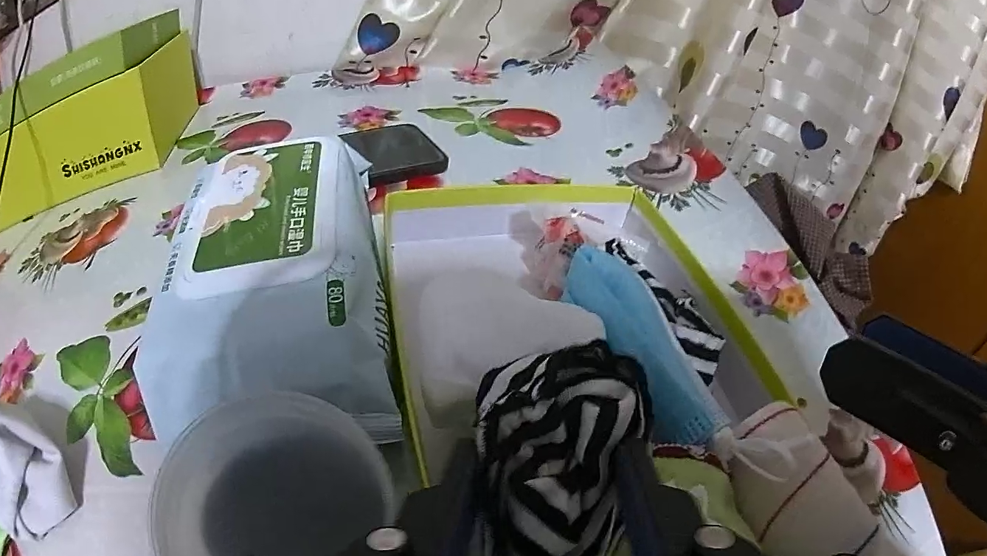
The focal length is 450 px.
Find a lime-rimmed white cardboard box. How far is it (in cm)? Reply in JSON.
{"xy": [447, 229], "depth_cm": 24.3}
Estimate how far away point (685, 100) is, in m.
0.496
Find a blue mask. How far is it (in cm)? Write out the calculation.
Location: (603, 286)
Endpoints: (577, 251), (704, 444)
Apparent span = sqrt((704 - 577)^2 + (444 - 251)^2) = 231 px
Actual span ≈ 8.5 cm
Depth = focal length * actual span / apparent span = 450 * 8.5 / 231 = 16.6 cm
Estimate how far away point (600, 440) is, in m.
0.109
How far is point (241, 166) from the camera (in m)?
0.158
